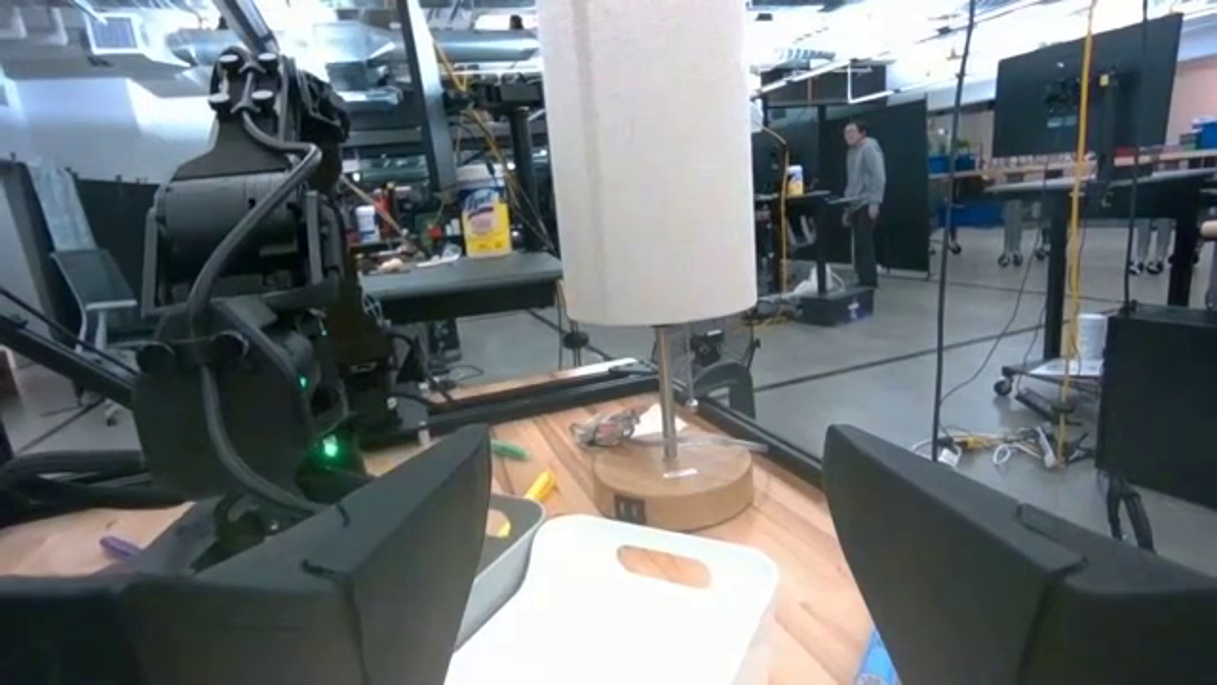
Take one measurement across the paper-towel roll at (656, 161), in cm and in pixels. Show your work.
Real span: about 14.2 cm
Opposite edges: (549, 165), (751, 158)
Apparent span = sqrt((751 - 549)^2 + (165 - 158)^2) = 202 px
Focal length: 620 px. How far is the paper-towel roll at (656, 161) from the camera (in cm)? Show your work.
Depth = focal length * real span / apparent span = 620 * 14.2 / 202 = 43.6 cm
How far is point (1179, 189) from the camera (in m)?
2.427
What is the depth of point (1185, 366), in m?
1.907
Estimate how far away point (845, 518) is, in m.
0.098
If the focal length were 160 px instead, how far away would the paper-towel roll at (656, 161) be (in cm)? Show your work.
Depth = focal length * real span / apparent span = 160 * 14.2 / 202 = 11.2 cm
